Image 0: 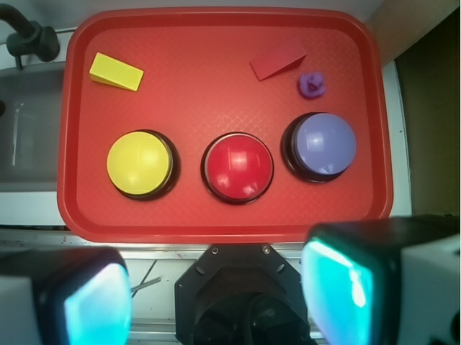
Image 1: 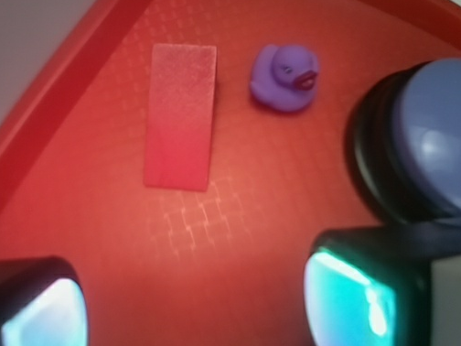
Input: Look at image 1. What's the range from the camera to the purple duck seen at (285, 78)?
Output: About 0.139 m.
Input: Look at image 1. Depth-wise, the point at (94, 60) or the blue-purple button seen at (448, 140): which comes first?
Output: The blue-purple button seen at (448, 140).
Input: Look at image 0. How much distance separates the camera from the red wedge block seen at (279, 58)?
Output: About 0.302 m.
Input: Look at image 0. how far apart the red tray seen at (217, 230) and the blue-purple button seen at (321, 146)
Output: About 0.158 m.
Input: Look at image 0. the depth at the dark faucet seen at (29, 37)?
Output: About 0.283 m.
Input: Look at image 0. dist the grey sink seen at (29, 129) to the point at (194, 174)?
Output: About 0.245 m.
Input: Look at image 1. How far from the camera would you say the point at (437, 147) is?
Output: About 0.121 m.
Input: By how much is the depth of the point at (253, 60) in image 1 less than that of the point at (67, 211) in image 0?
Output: 0.120 m.
